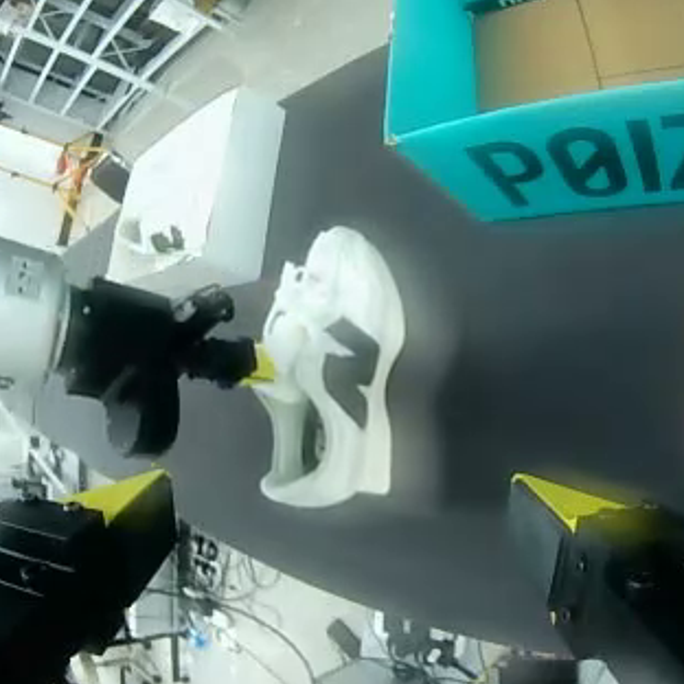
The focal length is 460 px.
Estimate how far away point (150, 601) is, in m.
1.704
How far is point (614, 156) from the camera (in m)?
0.273
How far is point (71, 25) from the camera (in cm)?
272.4
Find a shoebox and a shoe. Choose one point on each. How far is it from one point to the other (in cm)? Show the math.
Shoebox: at (636, 33), depth ≈ 33.9 cm
Shoe: at (334, 329), depth ≈ 43.3 cm
Offset in the image plane ≈ 42.9 cm
Depth offset = 43.3 - 33.9 = 9.4 cm
Straight-line distance = sqrt(offset in the image plane^2 + depth offset^2) = sqrt(42.9^2 + 9.4^2) = 43.9 cm
